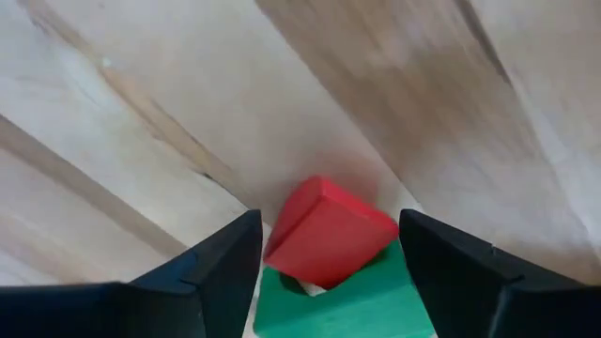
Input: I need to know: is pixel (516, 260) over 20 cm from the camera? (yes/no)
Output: no
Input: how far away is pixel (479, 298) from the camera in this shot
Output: about 6.6 cm
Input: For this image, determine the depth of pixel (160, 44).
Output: about 9.0 cm
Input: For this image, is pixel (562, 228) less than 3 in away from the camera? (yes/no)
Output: no
